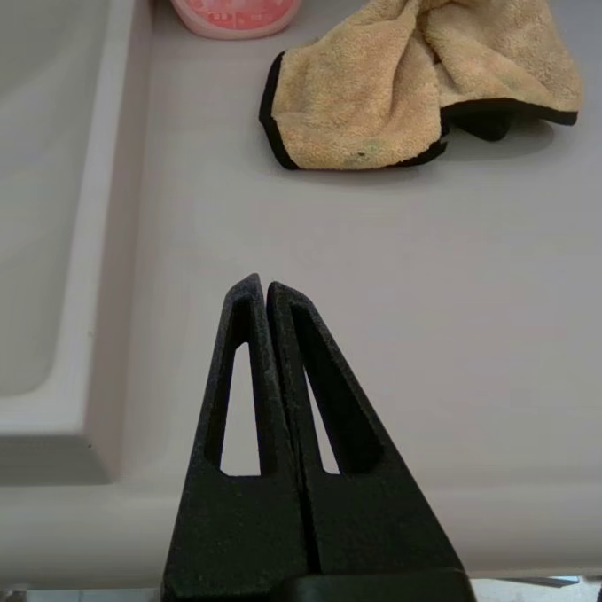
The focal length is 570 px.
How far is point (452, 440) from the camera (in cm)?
24.6
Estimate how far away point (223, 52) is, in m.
0.395
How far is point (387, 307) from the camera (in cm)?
28.4
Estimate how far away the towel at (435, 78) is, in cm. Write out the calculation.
Real span ≈ 18.1 cm
Opposite edges: (263, 95), (575, 65)
Span in pixels = sqrt((575 - 263)^2 + (95 - 65)^2) = 313 px
Depth = focal length * real span / span in pixels = 570 * 18.1 / 313 = 33.0 cm
